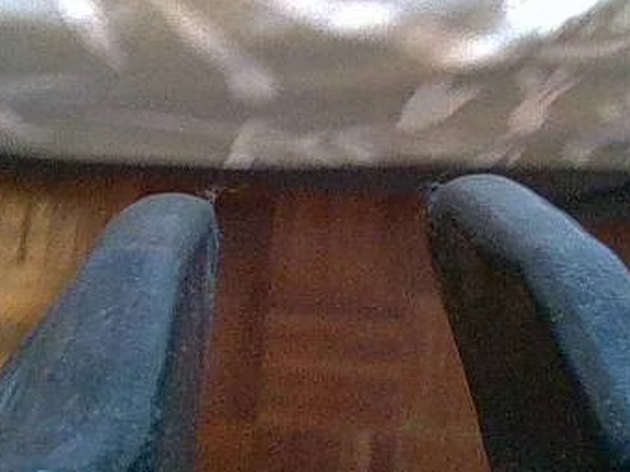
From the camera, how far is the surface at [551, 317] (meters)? 0.067 m
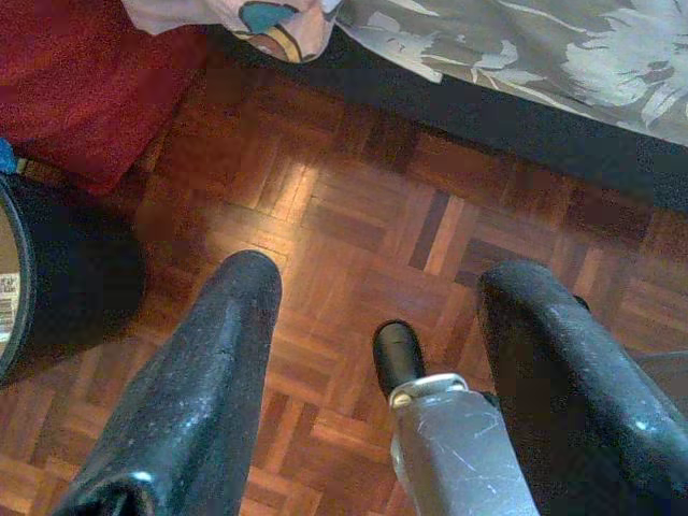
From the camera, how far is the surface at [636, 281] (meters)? 0.670 m
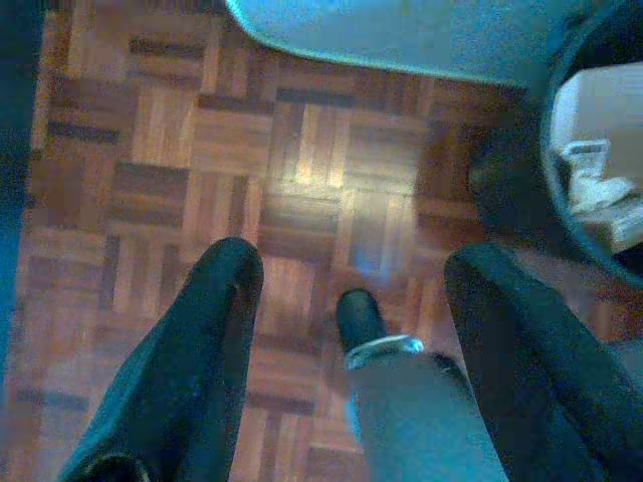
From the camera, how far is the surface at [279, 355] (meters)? 0.647 m
